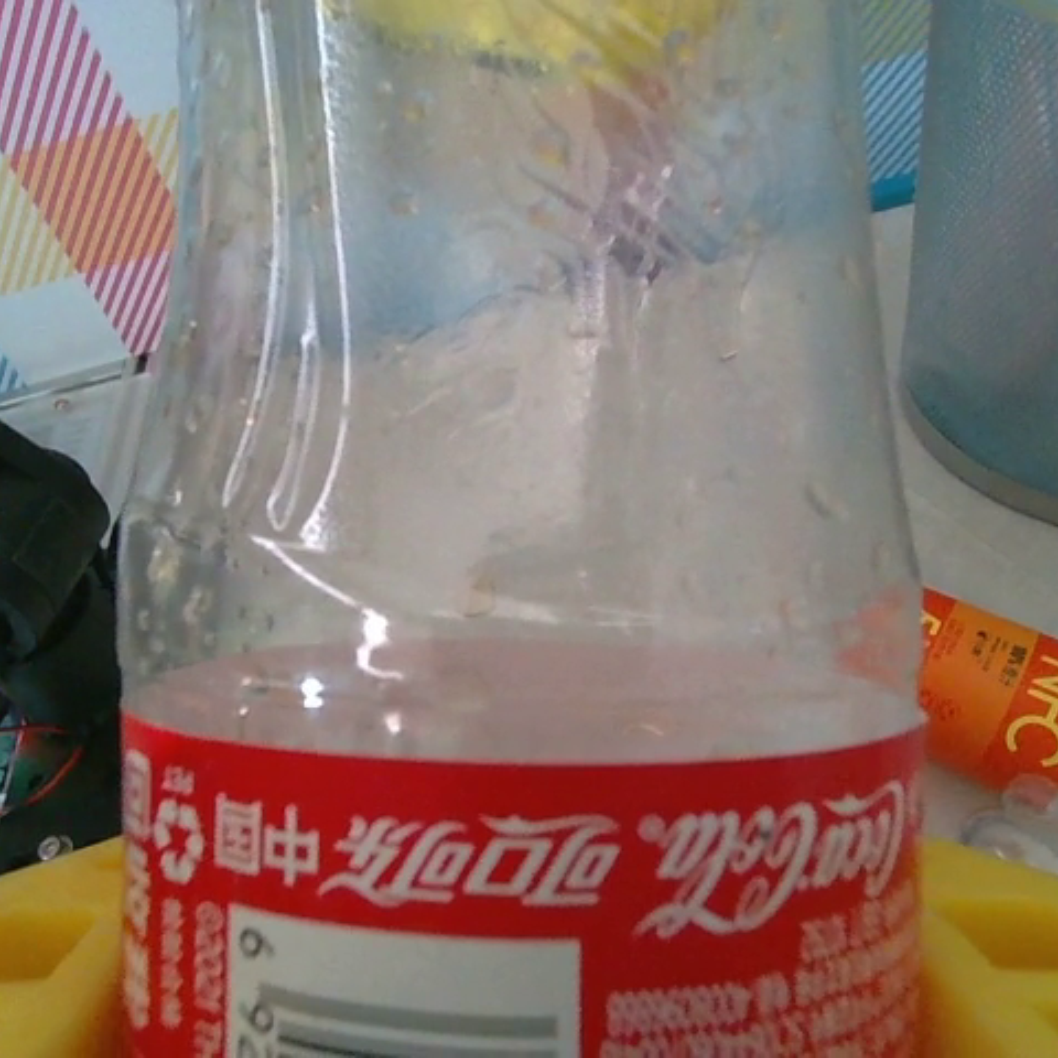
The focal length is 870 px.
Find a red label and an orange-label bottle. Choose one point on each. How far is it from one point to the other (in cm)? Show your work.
Red label: at (329, 904), depth ~ 4.9 cm
Orange-label bottle: at (1010, 695), depth ~ 28.4 cm
Difference in the image plane ~ 18.1 cm
Depth difference = 28.4 - 4.9 = 23.5 cm
Straight-line distance = sqrt(difference in the image plane**2 + depth difference**2) = sqrt(18.1**2 + 23.5**2) = 29.7 cm
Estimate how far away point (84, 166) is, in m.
0.555
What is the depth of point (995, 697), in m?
0.286
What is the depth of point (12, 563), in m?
0.330
